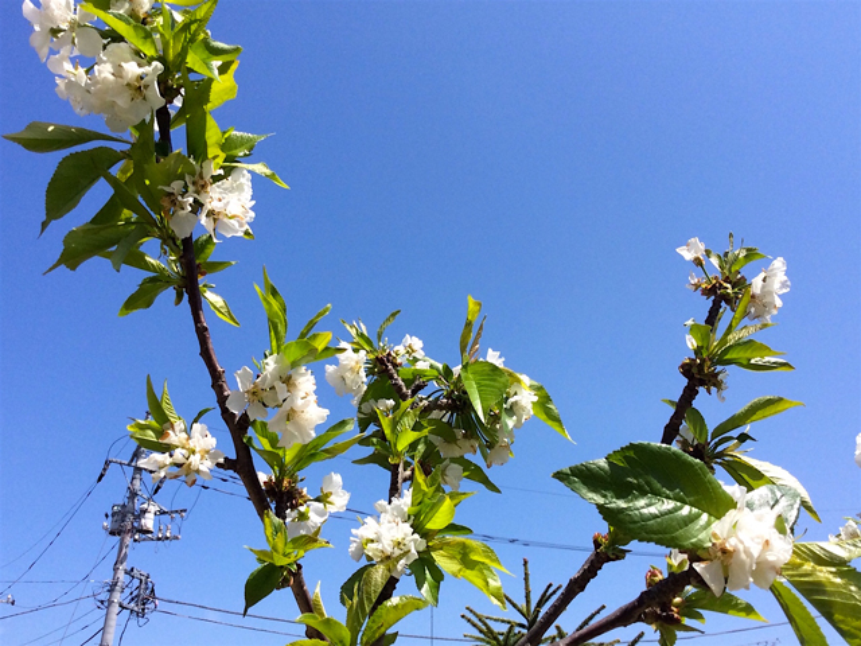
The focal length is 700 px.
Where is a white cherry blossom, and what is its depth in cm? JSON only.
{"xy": [744, 549], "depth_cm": 30.9}
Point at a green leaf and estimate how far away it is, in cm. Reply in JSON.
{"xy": [653, 494], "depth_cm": 32.4}
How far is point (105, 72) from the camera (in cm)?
42.1
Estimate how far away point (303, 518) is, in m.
0.478
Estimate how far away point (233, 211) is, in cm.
45.4
